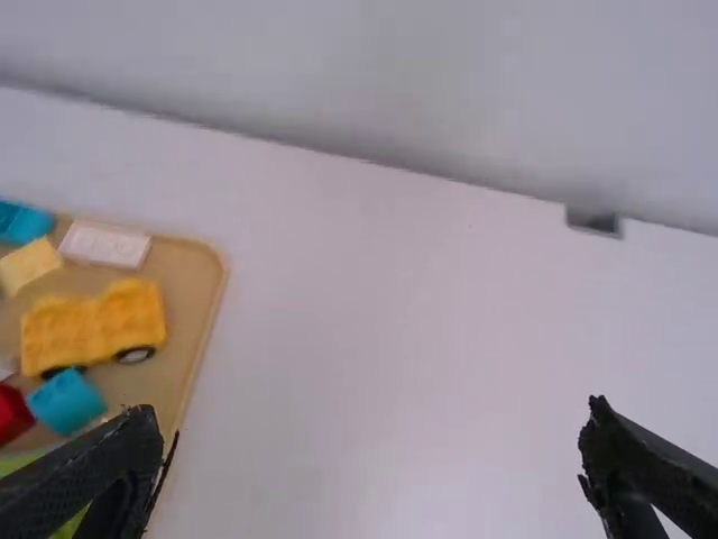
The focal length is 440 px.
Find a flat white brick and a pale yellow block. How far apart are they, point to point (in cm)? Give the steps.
Flat white brick: at (104, 244), depth ≈ 36.3 cm
Pale yellow block: at (28, 266), depth ≈ 33.4 cm
Difference in the image plane ≈ 4.6 cm
Depth difference = 36.3 - 33.4 = 2.9 cm
Distance = sqrt(difference in the image plane^2 + depth difference^2) = sqrt(4.6^2 + 2.9^2) = 5.4 cm
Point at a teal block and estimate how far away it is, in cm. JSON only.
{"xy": [67, 401], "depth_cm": 29.2}
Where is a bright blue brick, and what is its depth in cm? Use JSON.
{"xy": [21, 222], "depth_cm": 34.9}
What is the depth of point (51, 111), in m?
0.43
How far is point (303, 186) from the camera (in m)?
0.43
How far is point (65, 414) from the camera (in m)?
0.29
